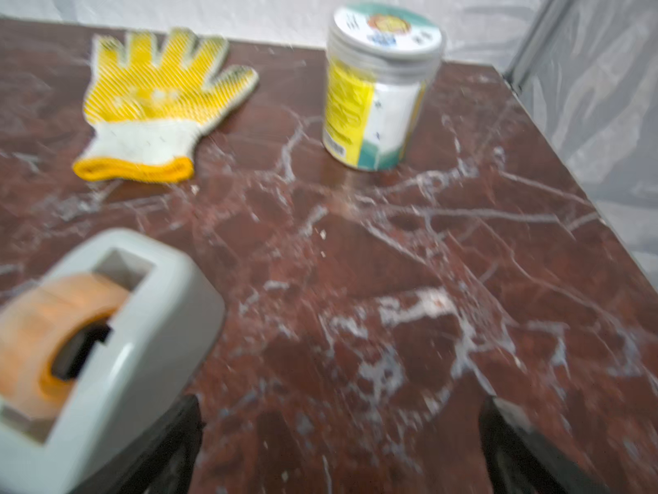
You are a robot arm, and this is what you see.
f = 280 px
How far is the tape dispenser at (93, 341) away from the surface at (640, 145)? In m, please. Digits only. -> 0.447
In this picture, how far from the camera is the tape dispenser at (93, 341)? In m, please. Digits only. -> 0.103
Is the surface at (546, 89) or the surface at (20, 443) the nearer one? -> surface at (20, 443)
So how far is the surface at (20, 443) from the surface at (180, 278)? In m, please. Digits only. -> 0.070
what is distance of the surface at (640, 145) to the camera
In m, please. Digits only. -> 0.267
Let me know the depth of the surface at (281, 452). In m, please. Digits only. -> 0.131
